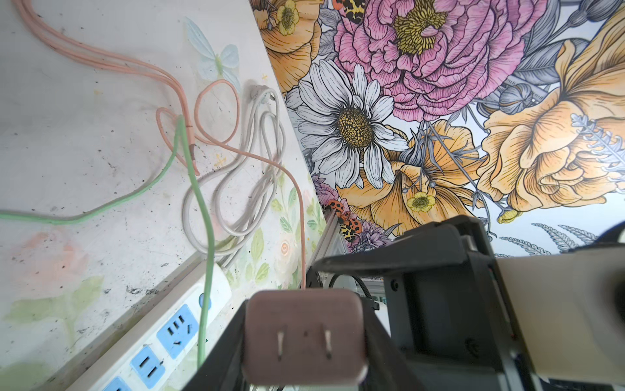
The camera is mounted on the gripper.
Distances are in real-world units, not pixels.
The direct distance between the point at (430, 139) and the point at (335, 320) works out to 53.9 cm.
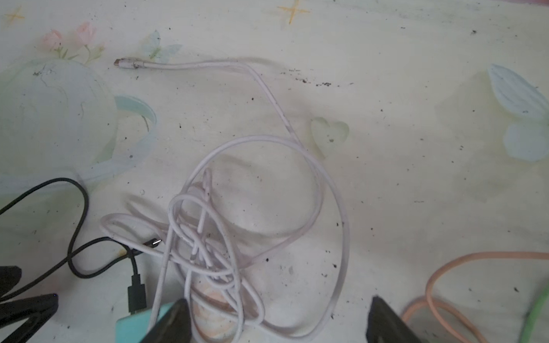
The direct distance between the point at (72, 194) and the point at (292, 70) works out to 22.8 cm.
